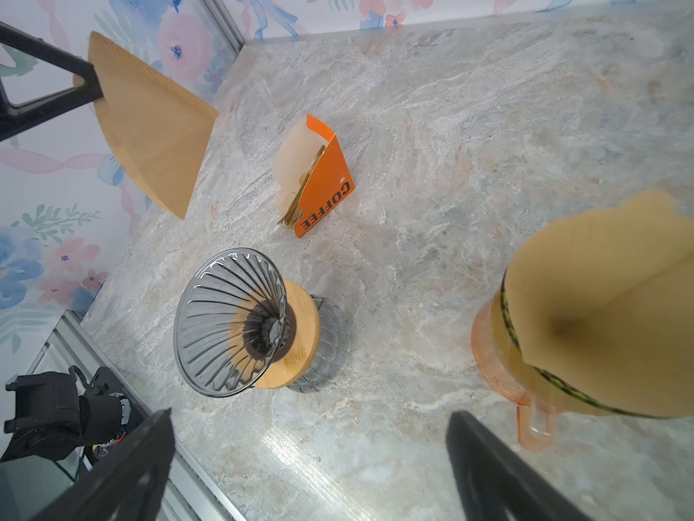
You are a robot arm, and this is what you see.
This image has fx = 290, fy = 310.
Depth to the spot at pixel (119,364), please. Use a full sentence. From where the picture was taken, the spot at pixel (119,364) is about 46.6 cm away.
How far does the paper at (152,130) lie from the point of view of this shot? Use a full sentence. As far as I can tell, the paper at (152,130) is 21.7 cm from the camera.
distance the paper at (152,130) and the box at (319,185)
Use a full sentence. The straight-line distance between the paper at (152,130) and the box at (319,185) is 19.4 cm.
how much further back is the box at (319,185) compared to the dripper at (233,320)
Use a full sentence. The depth gap between the dripper at (233,320) and the farther box at (319,185) is 9.6 cm.
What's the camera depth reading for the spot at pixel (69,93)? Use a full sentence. In this image, the depth of the spot at pixel (69,93) is roughly 17.9 cm.
